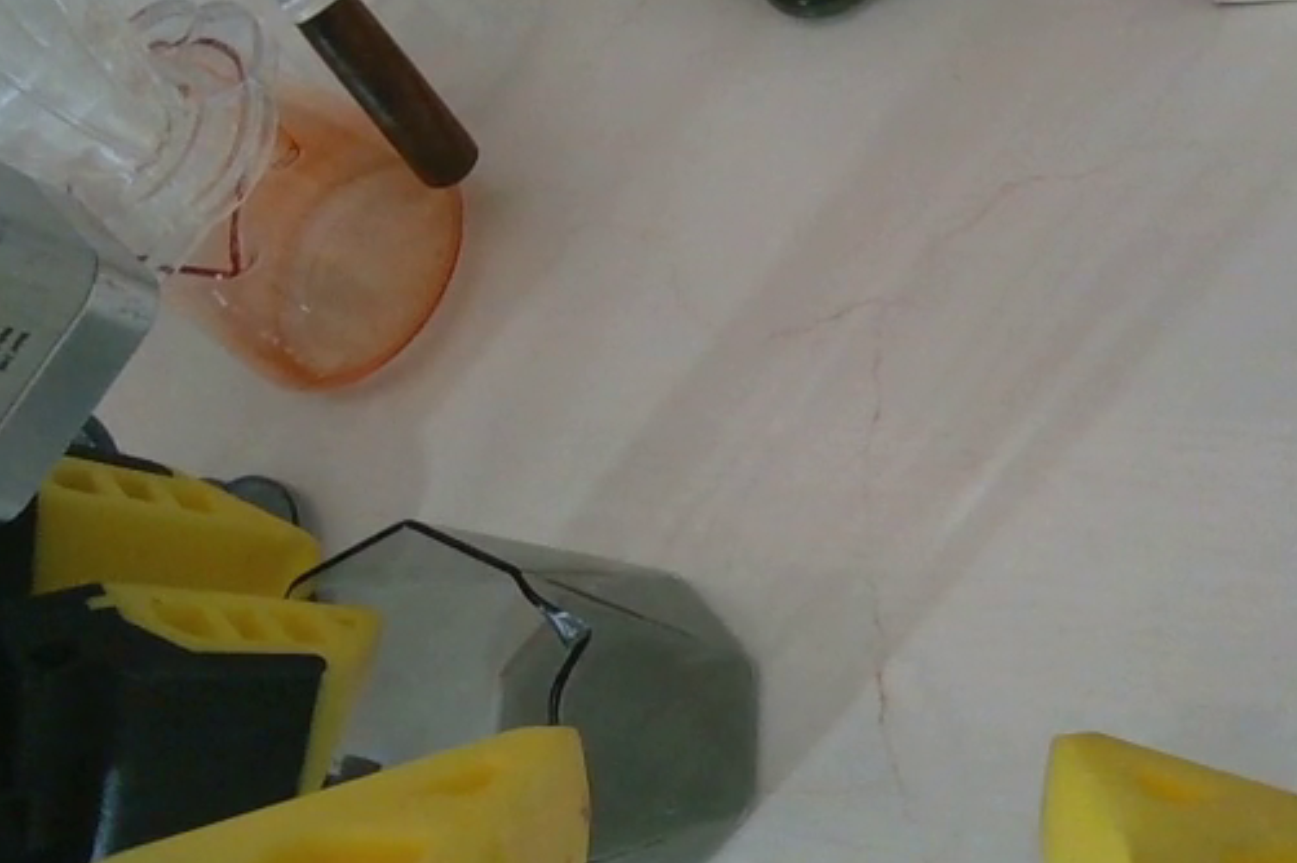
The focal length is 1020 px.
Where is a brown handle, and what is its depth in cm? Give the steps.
Location: (344, 32)
Edge pixels: (368, 112), (420, 70)
Apparent size = √((420 - 368)² + (112 - 70)²) = 67 px
Real size ≈ 2.1 cm
Depth = focal length × real size / apparent size = 1020 × 2.1 / 67 = 32.0 cm
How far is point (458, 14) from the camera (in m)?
0.405
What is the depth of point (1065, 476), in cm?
26.5
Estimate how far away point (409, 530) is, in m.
0.212
